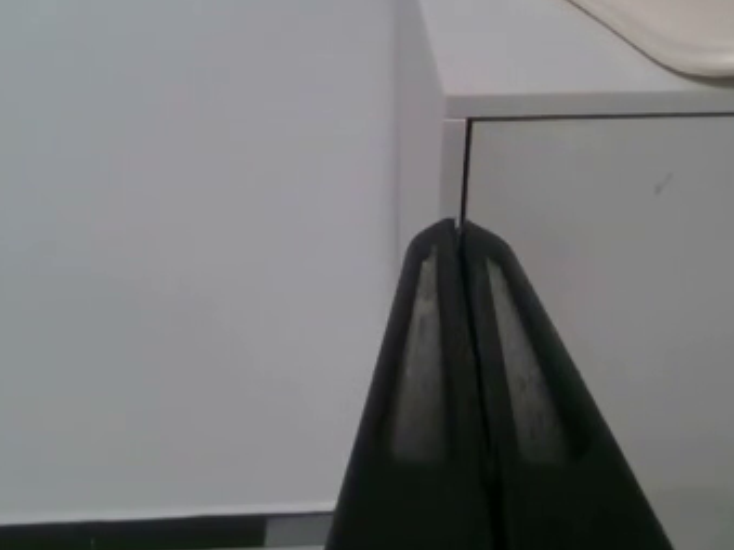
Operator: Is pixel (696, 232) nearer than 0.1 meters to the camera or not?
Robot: No.
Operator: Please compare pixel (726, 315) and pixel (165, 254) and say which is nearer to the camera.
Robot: pixel (726, 315)
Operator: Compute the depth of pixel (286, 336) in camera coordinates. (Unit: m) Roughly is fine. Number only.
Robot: 0.58
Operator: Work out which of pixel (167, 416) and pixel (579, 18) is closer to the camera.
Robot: pixel (579, 18)
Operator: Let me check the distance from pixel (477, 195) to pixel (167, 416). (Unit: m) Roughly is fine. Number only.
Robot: 0.47
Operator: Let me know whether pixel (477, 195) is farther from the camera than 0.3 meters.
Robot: No.
